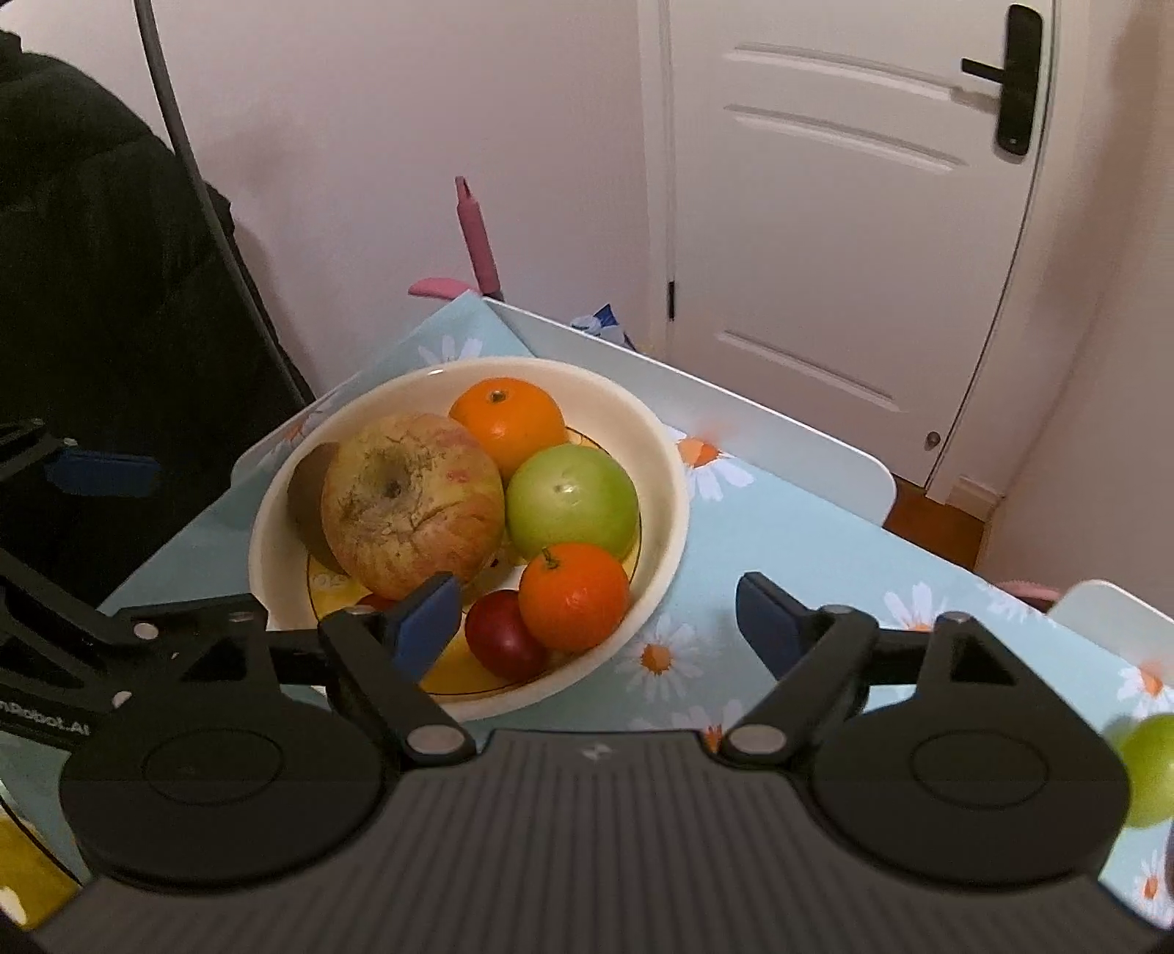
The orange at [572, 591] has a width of 3.7 centimeters.
